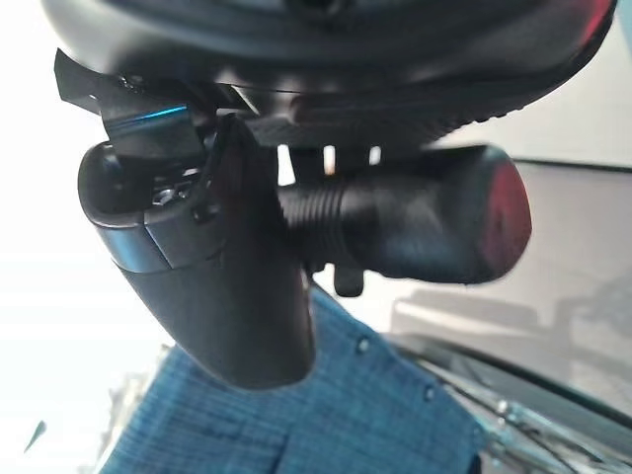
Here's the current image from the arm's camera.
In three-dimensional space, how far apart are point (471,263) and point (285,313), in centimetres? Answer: approximately 4.9 centimetres
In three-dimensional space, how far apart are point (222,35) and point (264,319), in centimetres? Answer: approximately 6.0 centimetres
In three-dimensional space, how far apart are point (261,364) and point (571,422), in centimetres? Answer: approximately 37.1 centimetres
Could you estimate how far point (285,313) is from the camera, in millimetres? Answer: approximately 82 millimetres
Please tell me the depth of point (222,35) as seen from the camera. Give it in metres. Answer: approximately 0.046 metres
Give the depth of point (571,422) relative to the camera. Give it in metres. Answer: approximately 0.295 metres
